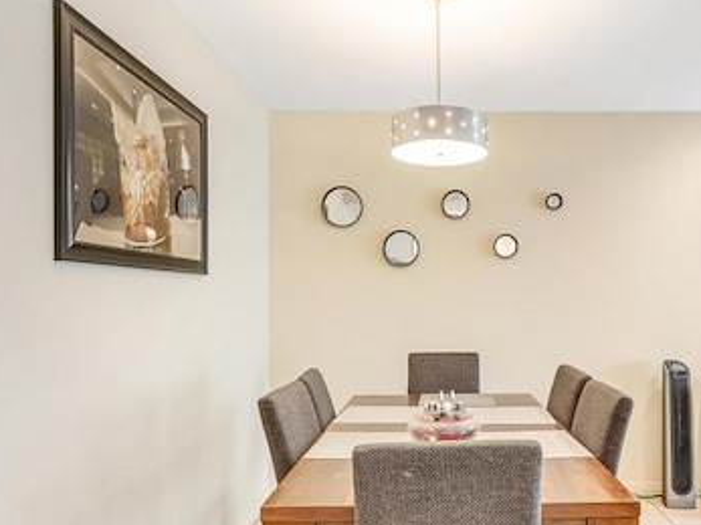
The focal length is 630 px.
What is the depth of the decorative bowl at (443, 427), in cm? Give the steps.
Opposite edges: (408, 426), (478, 429)
Actual span: about 24.7 cm
Span in pixels = sqrt((478 - 408)^2 + (429 - 426)^2) = 70 px
Distance from the camera = focal length * actual span / span in pixels = 630 * 24.7 / 70 = 222.3 cm
